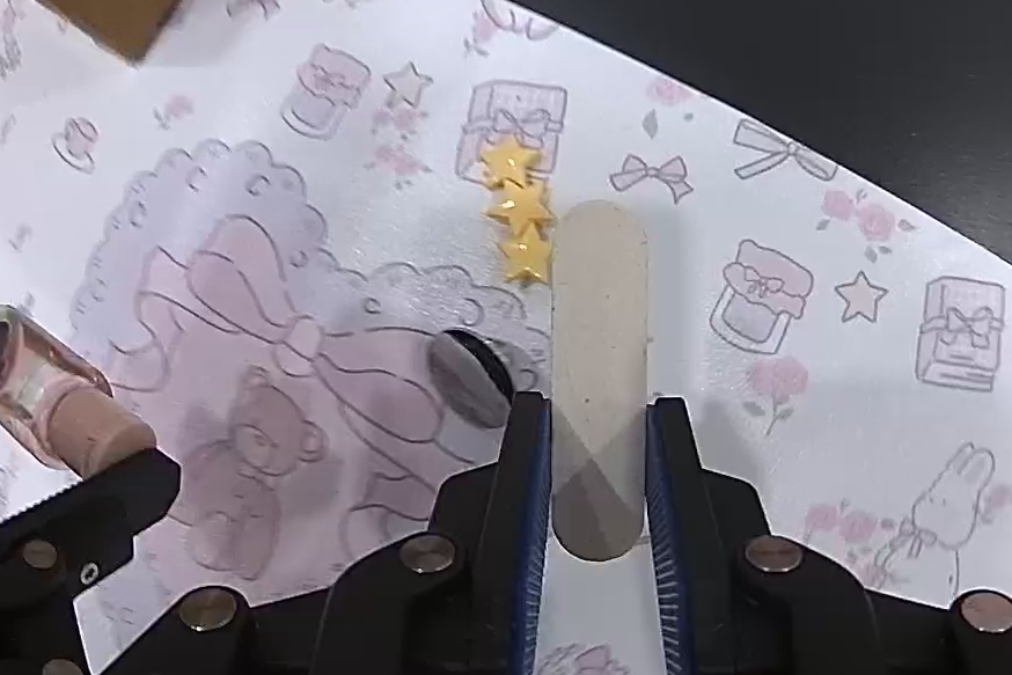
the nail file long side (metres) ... 0.07
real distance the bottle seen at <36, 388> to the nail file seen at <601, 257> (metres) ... 0.13
